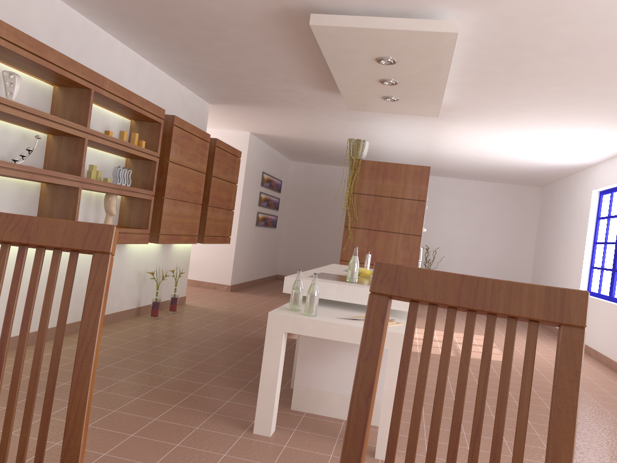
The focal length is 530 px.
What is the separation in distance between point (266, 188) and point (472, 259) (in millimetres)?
4295

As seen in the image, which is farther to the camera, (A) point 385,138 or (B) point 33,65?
(A) point 385,138

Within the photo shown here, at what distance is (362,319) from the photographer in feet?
9.62

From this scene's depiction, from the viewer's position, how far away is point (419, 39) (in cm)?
331

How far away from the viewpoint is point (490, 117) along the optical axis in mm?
5521

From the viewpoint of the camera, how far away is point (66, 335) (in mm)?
4338

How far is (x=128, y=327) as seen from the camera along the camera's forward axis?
16.2 feet

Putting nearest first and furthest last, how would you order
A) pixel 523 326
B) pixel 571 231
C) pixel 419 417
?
pixel 419 417, pixel 571 231, pixel 523 326

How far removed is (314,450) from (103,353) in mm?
2010

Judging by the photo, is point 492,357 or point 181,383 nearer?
point 181,383

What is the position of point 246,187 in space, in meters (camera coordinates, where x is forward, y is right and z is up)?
(8.49, -0.98, 0.69)

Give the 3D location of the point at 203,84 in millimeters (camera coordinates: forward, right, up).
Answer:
(5692, -1120, 1563)

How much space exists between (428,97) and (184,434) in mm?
3314

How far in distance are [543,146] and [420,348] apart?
119 inches

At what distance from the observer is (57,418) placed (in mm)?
2686

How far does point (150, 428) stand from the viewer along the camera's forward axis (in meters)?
2.72

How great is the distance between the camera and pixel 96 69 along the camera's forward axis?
4.29 meters

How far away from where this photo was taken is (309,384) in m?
3.25

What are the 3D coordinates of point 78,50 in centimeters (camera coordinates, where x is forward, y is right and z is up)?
(405, -175, 137)

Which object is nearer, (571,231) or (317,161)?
(571,231)

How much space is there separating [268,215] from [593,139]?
5.65m

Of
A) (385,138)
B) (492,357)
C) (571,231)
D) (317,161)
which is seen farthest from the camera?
(317,161)

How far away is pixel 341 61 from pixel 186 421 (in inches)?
104
